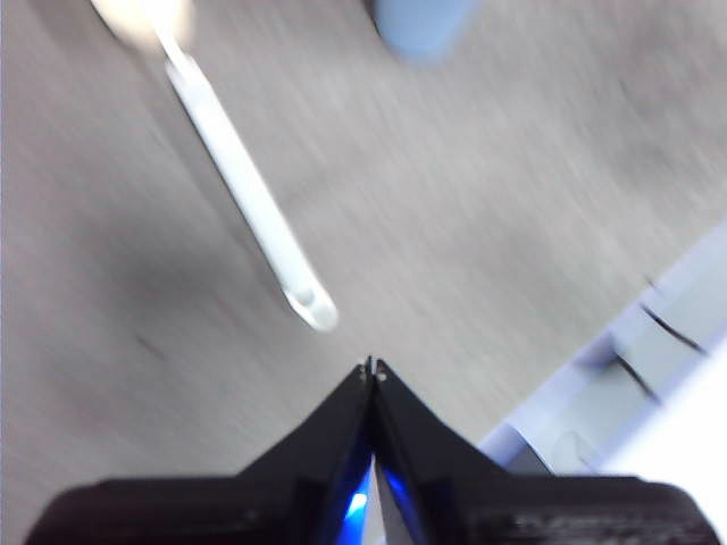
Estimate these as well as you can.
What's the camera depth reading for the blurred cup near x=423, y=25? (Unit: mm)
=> about 342 millimeters
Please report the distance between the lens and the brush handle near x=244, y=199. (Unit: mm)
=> about 301 millimeters
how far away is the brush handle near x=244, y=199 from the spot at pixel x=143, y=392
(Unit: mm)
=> about 118 millimeters
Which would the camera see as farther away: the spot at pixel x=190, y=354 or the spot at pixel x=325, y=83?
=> the spot at pixel x=325, y=83
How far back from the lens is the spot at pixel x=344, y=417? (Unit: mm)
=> about 99 millimeters
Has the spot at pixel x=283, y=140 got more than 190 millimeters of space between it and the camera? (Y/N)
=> Y
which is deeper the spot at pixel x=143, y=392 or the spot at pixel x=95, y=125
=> the spot at pixel x=95, y=125
